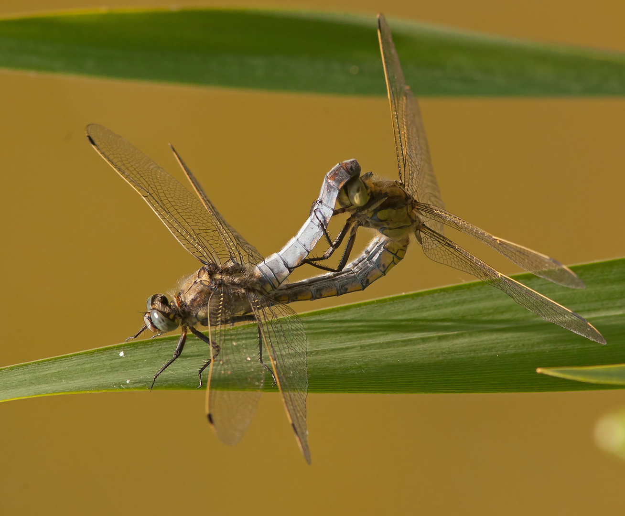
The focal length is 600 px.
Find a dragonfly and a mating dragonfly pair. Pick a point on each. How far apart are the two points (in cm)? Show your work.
Dragonfly: at (229, 291), depth ≈ 11.6 cm
Mating dragonfly pair: at (263, 288), depth ≈ 11.6 cm
Difference across the image ≈ 0.7 cm
Depth difference = 11.6 − 11.6 = 0.0 cm
Straight-line distance = √(difference across the image² + depth difference²) = √(0.7² + 0.0²) = 0.7 cm
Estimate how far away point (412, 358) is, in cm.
10.1
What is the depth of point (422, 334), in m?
0.104
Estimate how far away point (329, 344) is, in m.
0.106
